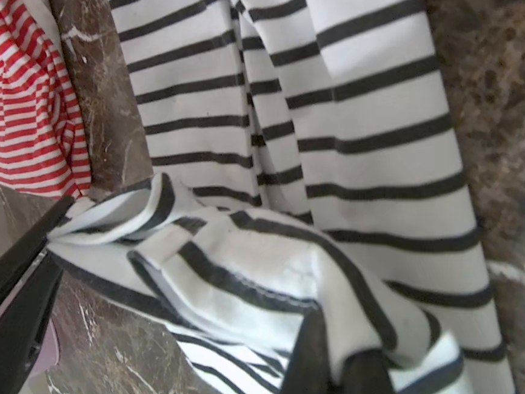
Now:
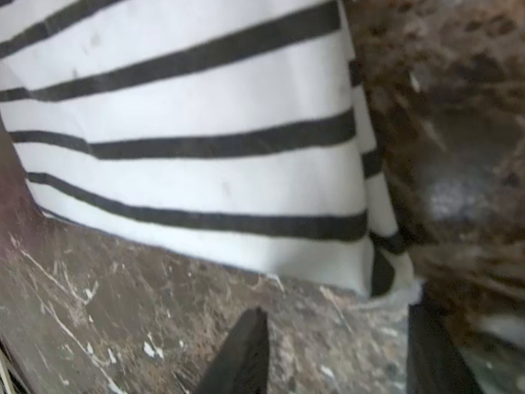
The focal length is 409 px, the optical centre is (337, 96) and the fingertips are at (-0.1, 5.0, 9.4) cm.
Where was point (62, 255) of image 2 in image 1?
[183, 388]
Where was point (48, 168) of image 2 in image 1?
[217, 367]
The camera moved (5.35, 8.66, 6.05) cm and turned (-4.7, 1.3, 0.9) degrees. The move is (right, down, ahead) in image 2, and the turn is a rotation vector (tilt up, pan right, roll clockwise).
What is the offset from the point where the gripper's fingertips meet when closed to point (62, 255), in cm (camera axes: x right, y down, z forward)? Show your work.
In image 1: (183, 388)
Lens distortion: small
Corrected for the turn = (183, 388) rotated by (4.7, -1.3, -0.9) degrees = (185, 344)
Parallax in x = 185 − 62 = 123 px
Pixels from centre = 185 − 337 = -152 px
Depth = (focal length × move right − pixels from centre × move ahead) / parallax = (409 × 5.35 − (-152) × 6.05) / 123 = (2188.15 − (-919.6)) / 123 = 3107.75 / 123 = 25.3 cm
Right of the camera ≈ -17.1 cm
Down from the camera ≈ 9.3 cm
Offset = (right, down, depth) − fingertips = (-17.1, 9.3, 25.3) − (-0.1, 5.0, 9.4) = (-17.0, 4.3, 15.9) cm
Between the fingers? no
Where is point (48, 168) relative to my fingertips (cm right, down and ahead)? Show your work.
In image 1: (217, 367)
Lens distortion: small
Corrected for the turn = (217, 367) rotated by (4.7, -1.3, -0.9) degrees = (217, 324)
Parallax in x = 217 − 48 = 169 px
Pixels from centre = 217 − 337 = -120 px
Depth = (focal length × move right − pixels from centre × move ahead) / parallax = (409 × 5.35 − (-120) × 6.05) / 169 = (2188.15 − (-726)) / 169 = 2914.15 / 169 = 17.2 cm
Right of the camera ≈ -12.2 cm
Down from the camera ≈ 2.9 cm
Offset = (right, down, depth) − fingertips = (-12.2, 2.9, 17.2) − (-0.1, 5.0, 9.4) = (-12.1, -2.1, 7.8) cm
Between the fingers? no
